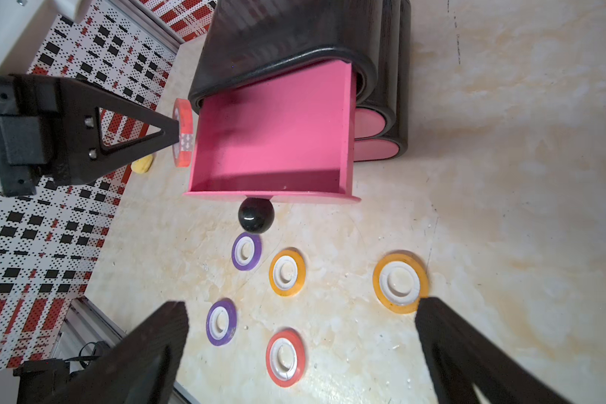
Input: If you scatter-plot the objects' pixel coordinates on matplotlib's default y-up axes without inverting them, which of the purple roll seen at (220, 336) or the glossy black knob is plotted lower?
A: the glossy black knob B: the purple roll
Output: A
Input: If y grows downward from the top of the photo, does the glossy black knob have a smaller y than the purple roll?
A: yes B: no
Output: A
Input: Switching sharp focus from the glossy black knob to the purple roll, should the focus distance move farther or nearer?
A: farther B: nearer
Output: A
